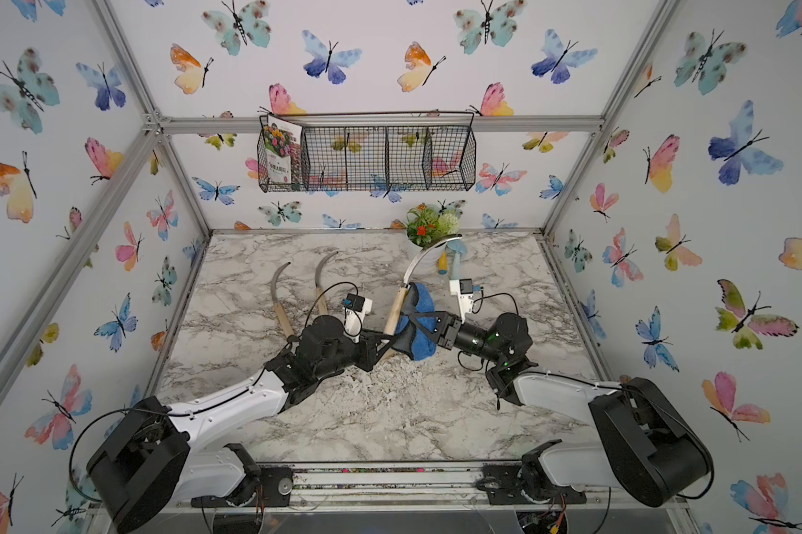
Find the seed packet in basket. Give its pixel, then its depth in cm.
(282, 138), 89.2 cm
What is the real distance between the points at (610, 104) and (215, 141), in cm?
105.2
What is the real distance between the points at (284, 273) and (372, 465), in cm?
59.2
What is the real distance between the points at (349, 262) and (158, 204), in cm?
57.6
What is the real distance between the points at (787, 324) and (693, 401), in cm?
21.3
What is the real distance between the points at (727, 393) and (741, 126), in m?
0.475
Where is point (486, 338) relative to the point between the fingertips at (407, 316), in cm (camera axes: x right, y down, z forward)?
14.2, 3.2, -6.6
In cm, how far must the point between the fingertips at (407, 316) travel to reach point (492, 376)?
19.8
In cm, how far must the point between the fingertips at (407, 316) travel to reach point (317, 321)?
21.8
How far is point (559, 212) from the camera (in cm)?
118.3
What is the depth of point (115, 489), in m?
0.417
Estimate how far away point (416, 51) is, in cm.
84.0
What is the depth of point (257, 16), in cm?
78.8
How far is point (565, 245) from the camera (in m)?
1.180
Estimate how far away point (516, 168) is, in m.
1.096
